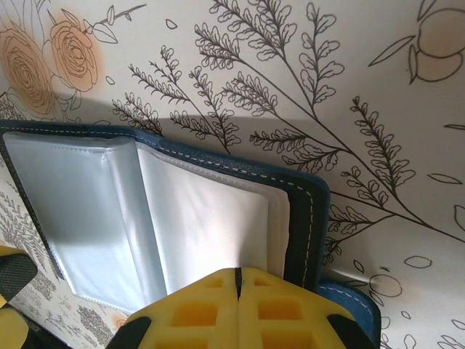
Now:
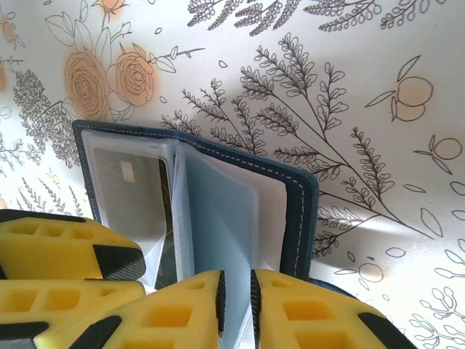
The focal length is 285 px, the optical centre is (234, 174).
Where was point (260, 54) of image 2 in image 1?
[216, 4]
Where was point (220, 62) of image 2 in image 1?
[167, 21]
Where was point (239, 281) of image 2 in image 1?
hidden
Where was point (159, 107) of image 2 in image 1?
[107, 91]
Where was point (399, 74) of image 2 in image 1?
[421, 8]
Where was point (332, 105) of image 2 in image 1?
[321, 67]
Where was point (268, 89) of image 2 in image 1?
[232, 52]
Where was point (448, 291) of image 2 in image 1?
out of view
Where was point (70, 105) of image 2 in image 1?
[16, 96]
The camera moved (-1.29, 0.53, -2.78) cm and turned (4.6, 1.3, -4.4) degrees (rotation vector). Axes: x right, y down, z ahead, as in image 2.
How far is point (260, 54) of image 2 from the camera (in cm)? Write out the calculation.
In image 1: (216, 4)
Lens distortion: small
Corrected for the turn = (216, 4) rotated by (-4.6, -1.3, 4.4) degrees = (222, 32)
Parallax in x = 222 - 260 = -38 px
Pixels from centre = 222 - 234 = -12 px
Depth = (focal length × move right - pixels from centre × move ahead) / parallax = (285 × (-1.29) - (-12) × (-2.78)) / (-38) = (-367.65 - 33.36) / (-38) = -401.01 / (-38) = 10.6 cm
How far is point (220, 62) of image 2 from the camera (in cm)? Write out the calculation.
In image 1: (167, 21)
Lens distortion: small
Corrected for the turn = (167, 21) rotated by (-4.6, -1.3, 4.4) degrees = (174, 44)
Parallax in x = 174 - 220 = -46 px
Pixels from centre = 174 - 234 = -60 px
Depth = (focal length × move right - pixels from centre × move ahead) / parallax = (285 × (-1.29) - (-60) × (-2.78)) / (-46) = (-367.65 - 166.8) / (-46) = -534.45 / (-46) = 11.6 cm
